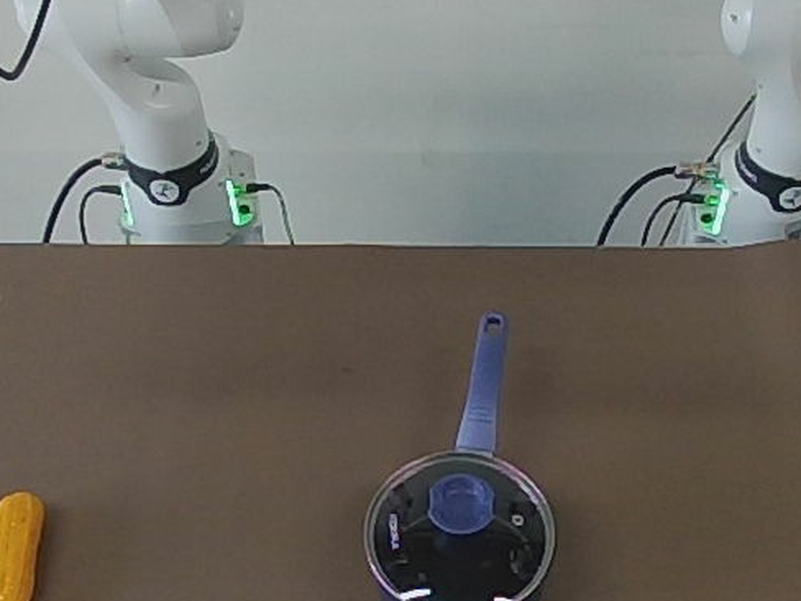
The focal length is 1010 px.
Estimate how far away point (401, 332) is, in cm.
116.4
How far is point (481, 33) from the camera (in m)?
1.726
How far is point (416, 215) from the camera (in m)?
2.050
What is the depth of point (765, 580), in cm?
97.6
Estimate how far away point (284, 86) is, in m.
1.789
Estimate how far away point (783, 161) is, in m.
1.278
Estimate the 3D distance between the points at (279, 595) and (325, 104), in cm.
115.3
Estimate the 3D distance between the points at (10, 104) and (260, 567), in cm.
127.4
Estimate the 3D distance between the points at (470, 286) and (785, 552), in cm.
47.5
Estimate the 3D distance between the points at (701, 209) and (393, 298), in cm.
51.7
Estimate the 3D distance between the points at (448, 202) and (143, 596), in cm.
126.9
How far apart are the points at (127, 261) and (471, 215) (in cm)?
96.2
